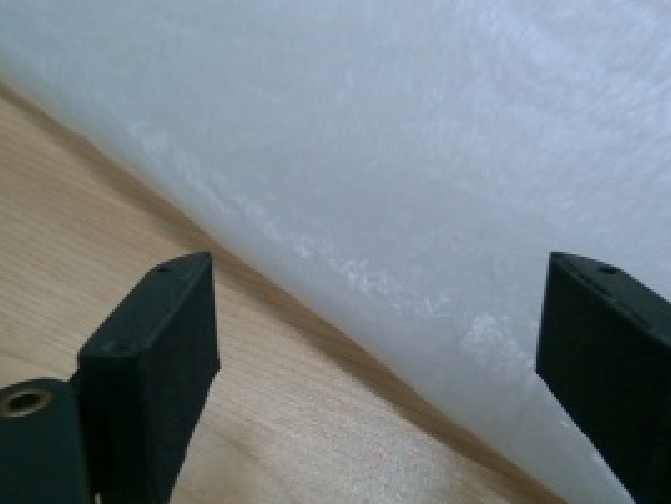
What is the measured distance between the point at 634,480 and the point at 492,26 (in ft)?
0.636

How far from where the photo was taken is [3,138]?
17.7 centimetres

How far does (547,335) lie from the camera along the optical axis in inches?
3.79

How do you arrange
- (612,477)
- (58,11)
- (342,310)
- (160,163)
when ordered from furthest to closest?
(58,11) > (160,163) > (342,310) > (612,477)

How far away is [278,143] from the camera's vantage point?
0.587 feet

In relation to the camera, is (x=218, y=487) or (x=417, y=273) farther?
(x=417, y=273)

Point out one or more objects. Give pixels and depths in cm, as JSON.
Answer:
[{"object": "bag", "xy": [500, 135], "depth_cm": 18.2}]

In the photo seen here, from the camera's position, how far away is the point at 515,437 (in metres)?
0.123

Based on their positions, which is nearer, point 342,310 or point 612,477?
point 612,477

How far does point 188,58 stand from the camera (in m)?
0.204

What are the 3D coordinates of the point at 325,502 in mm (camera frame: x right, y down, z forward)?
(-2, 55, 117)

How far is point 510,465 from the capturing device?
12.3 centimetres

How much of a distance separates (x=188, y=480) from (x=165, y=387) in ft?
0.185

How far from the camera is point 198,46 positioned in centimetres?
20.9

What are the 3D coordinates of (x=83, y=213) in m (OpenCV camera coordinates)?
(-0.075, -0.011, 0.160)

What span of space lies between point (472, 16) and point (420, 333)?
152 millimetres

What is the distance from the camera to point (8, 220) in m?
0.158

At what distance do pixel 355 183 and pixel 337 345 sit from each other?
0.181ft
